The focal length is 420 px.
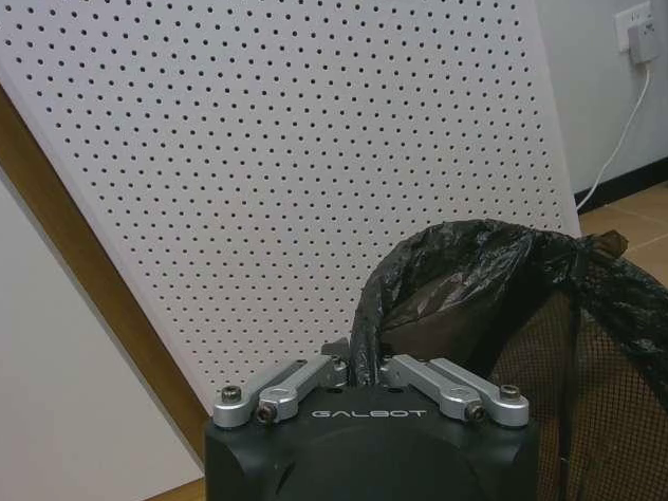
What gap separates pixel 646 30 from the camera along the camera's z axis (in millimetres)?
939

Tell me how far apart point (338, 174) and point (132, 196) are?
9.00 inches

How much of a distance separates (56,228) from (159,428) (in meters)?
0.31

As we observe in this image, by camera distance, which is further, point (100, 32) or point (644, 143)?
point (644, 143)

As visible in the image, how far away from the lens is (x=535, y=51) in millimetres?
451

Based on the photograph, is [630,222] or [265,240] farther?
[630,222]

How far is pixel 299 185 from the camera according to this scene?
46.9 cm

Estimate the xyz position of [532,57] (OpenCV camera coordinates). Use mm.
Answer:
(217, -211, 452)

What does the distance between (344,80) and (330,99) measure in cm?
2.4

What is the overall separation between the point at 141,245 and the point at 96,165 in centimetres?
9.7

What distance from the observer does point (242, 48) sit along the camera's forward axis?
42.0 centimetres

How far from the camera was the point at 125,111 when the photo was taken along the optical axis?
1.405 ft

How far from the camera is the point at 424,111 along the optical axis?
457mm

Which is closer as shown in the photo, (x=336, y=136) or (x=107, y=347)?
(x=336, y=136)

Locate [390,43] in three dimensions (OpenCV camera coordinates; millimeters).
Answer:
(59, -215, 432)

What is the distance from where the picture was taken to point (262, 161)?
45.6 centimetres

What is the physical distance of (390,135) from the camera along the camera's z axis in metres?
0.46
